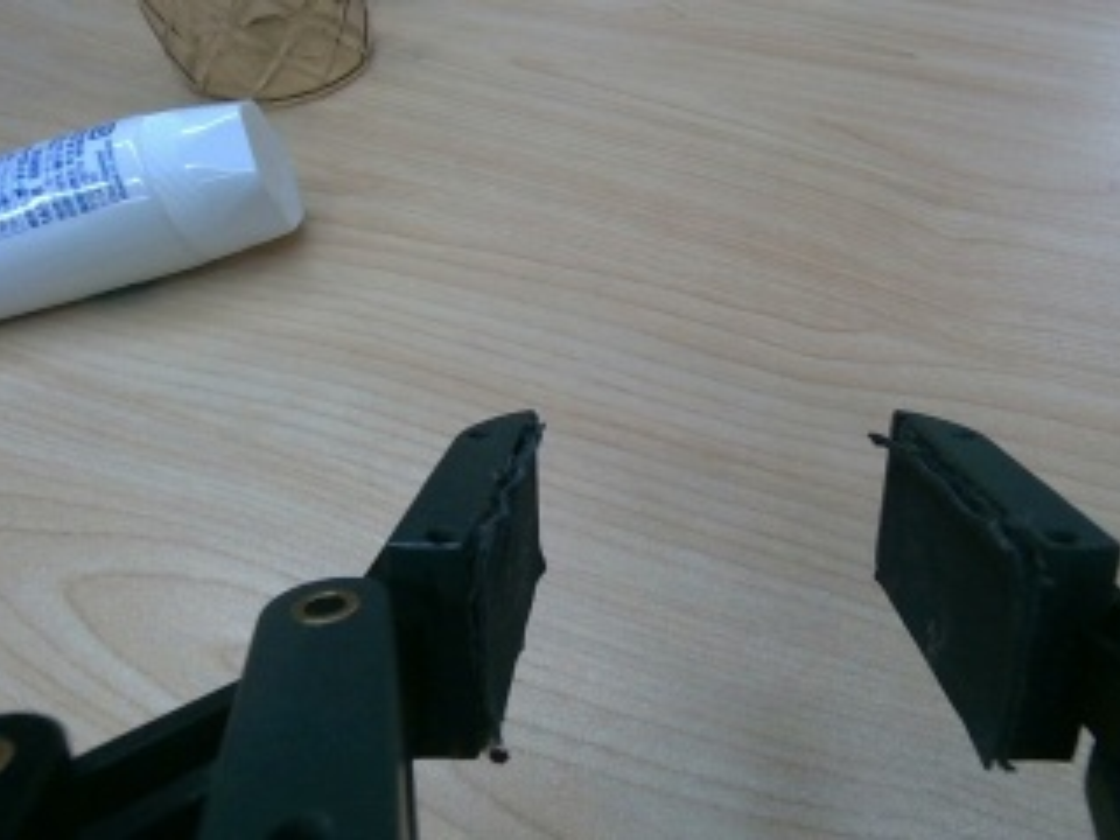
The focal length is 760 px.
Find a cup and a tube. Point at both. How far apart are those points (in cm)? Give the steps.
Cup: at (267, 50), depth ≈ 25.3 cm
Tube: at (138, 197), depth ≈ 18.7 cm
Difference across the image ≈ 6.9 cm
Depth difference = 25.3 - 18.7 = 6.6 cm
Distance = √(difference across the image² + depth difference²) = √(6.9² + 6.6²) = 9.5 cm
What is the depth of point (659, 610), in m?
0.15
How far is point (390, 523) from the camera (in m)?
0.17
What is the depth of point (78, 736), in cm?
13.6
